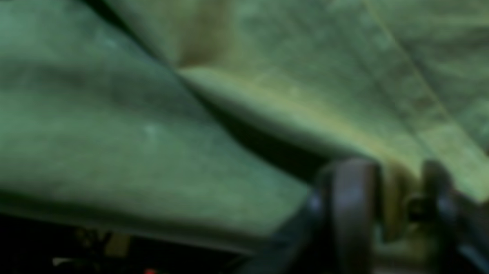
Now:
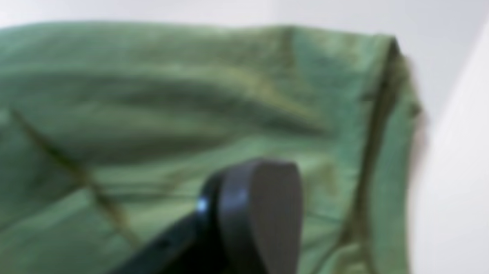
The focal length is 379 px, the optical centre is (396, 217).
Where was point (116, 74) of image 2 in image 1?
out of view
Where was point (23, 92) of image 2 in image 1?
out of view
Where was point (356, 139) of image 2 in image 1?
out of view
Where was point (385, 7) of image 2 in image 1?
out of view
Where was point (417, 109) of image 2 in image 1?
out of view
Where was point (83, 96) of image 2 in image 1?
out of view
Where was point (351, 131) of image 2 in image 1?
out of view
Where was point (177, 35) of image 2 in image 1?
out of view
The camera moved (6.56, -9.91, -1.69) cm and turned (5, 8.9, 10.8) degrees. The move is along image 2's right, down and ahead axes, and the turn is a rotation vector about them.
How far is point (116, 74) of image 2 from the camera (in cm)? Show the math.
Match in image 1: out of view, so can't triangulate
Depth ≈ 17.4 cm
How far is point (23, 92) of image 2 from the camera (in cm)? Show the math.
Match in image 1: out of view, so can't triangulate
Depth ≈ 16.3 cm
